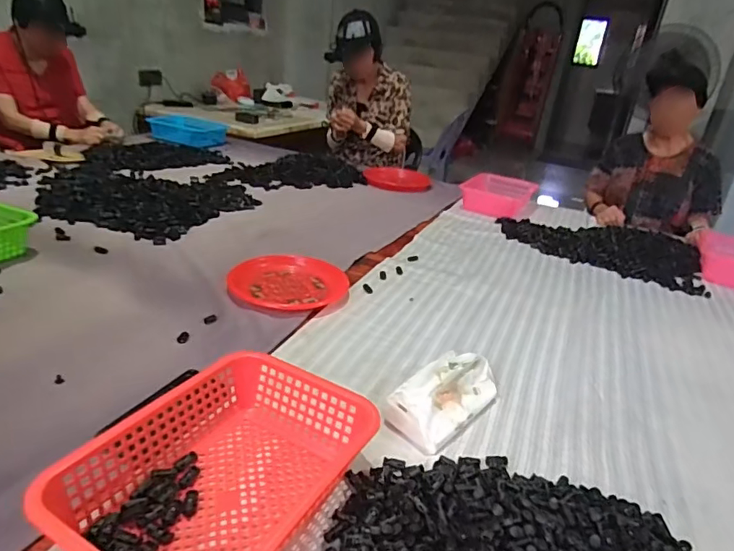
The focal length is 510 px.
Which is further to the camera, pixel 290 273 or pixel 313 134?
pixel 313 134

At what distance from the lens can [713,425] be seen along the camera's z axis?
0.744 meters

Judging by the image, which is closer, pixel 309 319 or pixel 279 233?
pixel 309 319

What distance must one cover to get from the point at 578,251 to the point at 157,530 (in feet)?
3.694

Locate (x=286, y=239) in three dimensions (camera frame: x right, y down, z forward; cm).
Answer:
(-18.9, -8.4, 120.8)

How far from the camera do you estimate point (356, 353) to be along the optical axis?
0.816m

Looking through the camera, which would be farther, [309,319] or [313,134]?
[313,134]

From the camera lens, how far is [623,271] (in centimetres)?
125.6

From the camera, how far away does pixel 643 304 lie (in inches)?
43.36

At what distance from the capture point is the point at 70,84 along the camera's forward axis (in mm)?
1824

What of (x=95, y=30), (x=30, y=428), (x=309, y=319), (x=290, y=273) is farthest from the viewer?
(x=95, y=30)

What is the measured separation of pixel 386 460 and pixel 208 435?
0.701 ft

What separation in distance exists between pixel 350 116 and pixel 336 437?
4.489ft

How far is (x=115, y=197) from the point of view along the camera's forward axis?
1170 mm

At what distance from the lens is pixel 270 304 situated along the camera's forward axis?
91.6 cm

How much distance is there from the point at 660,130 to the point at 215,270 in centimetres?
147.5

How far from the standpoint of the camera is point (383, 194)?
1625 mm

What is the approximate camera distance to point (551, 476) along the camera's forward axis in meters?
0.622

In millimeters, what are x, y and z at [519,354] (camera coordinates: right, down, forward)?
(255, 133, 862)

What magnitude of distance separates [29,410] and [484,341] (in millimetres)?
673

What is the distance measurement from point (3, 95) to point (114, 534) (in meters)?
1.787

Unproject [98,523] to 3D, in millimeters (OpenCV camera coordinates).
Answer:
(-256, 237, 492)

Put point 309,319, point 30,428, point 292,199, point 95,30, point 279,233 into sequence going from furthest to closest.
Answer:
point 95,30, point 292,199, point 279,233, point 309,319, point 30,428
